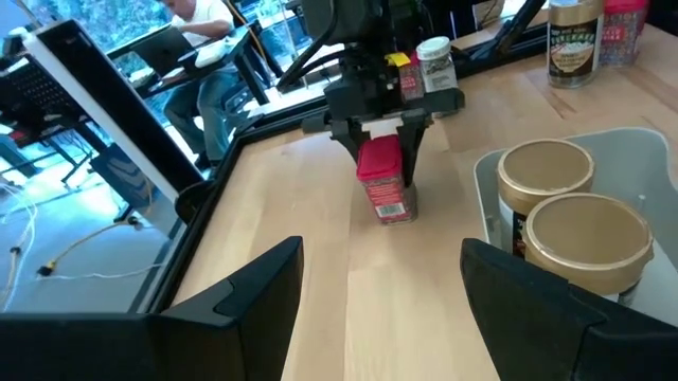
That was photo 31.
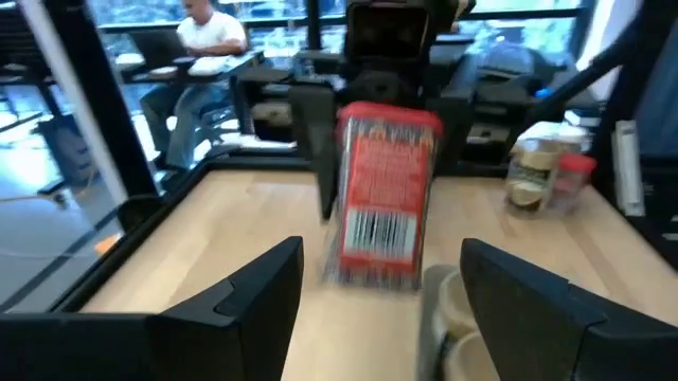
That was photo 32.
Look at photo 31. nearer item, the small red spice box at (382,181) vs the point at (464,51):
small red spice box at (382,181)
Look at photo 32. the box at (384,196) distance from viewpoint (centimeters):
14.9
